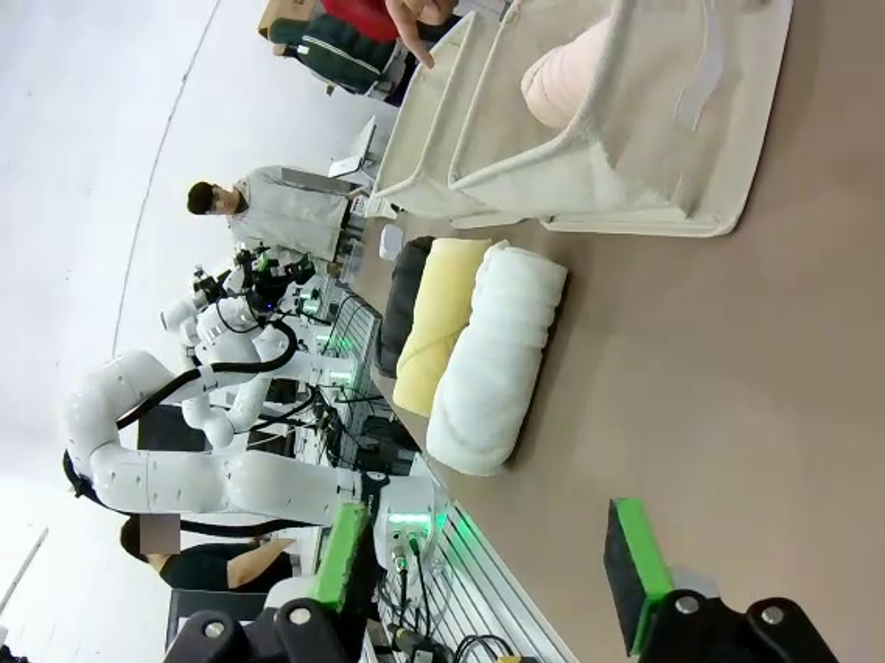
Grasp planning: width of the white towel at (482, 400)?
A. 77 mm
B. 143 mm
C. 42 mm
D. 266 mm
A. 77 mm
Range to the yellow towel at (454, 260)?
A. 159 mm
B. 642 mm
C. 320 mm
B. 642 mm
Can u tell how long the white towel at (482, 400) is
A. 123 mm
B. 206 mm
B. 206 mm
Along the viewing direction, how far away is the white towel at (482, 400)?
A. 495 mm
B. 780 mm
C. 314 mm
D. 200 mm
A. 495 mm
